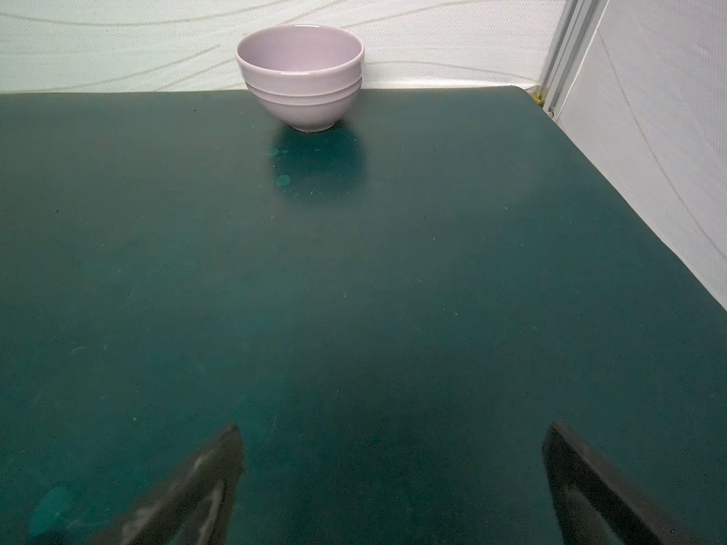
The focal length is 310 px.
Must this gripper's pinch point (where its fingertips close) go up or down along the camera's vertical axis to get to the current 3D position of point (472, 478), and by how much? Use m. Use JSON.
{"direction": "down", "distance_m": 0.045}

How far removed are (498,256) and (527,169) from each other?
0.133 m

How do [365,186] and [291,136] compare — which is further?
[291,136]

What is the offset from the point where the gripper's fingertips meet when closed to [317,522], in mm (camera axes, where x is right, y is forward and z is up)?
(-31, 46, -55)

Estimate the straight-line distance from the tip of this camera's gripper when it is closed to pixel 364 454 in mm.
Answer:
72

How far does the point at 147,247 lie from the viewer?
24.2 centimetres

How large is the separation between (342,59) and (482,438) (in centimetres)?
37.8

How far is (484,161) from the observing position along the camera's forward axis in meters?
0.319

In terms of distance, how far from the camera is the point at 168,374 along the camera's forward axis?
7.14 inches

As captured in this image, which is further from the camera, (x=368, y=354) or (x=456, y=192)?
(x=456, y=192)

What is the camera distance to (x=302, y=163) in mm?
313

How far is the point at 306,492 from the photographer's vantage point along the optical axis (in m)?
0.146

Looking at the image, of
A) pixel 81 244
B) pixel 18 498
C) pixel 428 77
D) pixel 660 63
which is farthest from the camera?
pixel 428 77

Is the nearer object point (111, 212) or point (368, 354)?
point (368, 354)

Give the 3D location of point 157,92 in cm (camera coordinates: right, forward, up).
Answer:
(-26.6, 41.3, 21.8)

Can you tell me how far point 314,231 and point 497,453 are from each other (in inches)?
7.44

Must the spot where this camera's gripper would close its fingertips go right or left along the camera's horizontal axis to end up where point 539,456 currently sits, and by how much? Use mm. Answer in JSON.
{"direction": "right", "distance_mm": 81}

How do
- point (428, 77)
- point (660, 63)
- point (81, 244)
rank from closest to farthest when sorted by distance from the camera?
point (81, 244) → point (660, 63) → point (428, 77)

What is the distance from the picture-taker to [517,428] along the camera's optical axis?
0.162 metres

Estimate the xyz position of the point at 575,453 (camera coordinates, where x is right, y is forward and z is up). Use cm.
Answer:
(5.5, 7.6, -4.4)

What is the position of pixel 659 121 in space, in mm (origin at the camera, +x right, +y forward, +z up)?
(300, 290, 143)

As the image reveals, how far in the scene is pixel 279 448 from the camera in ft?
0.518

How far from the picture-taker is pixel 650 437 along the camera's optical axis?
15.8 centimetres

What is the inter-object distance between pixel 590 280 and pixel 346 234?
0.193 metres

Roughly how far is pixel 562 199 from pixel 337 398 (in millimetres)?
268

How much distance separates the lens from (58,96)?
1.309 feet

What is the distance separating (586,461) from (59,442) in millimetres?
226
